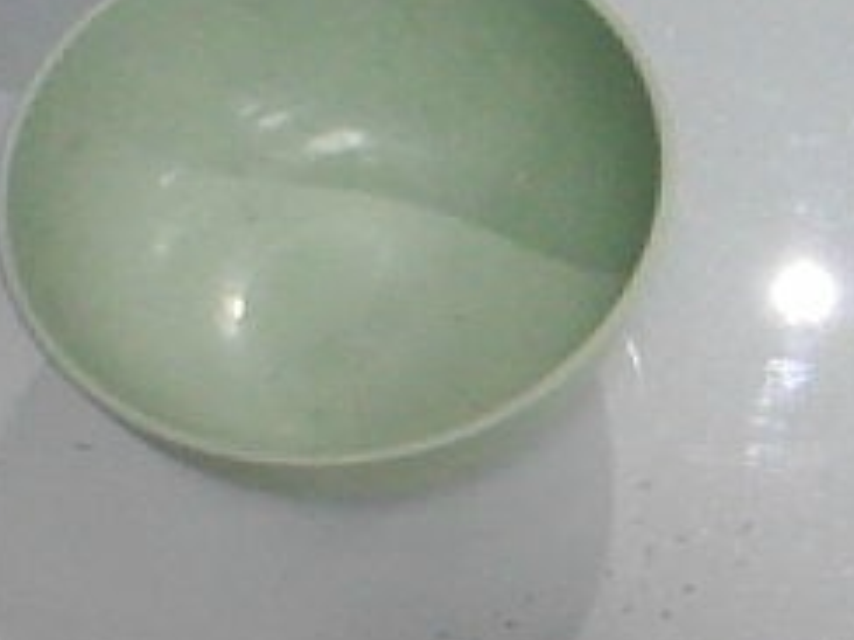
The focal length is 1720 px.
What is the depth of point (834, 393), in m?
0.378
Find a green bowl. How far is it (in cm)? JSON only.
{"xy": [330, 180], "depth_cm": 41.0}
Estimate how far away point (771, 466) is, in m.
0.370
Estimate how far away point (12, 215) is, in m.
0.335
